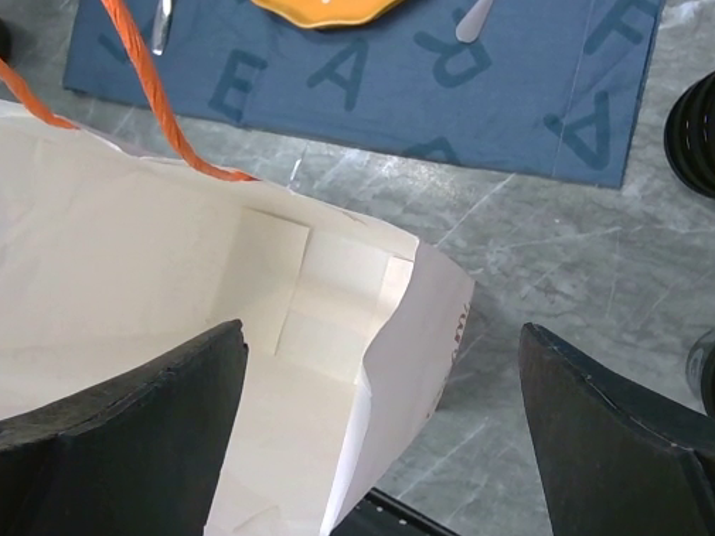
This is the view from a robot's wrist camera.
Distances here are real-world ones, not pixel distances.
The vector from point x=511, y=487 to point x=659, y=337 has a length of 6.2 inches.
The z-distance from the camera to point x=36, y=528 is 2.7 inches.
Point x=337, y=337 appears at a camera distance of 18.0 inches.
From the viewpoint of this photo, point x=642, y=369 is 15.4 inches away.
By my estimate, point x=596, y=201 is 15.9 inches from the camera.
The real-world distance between point x=38, y=412 and point x=36, y=528 is approximately 1.1 inches.
Point x=38, y=412 and point x=511, y=487 differ in depth, and the closer of them is point x=38, y=412.
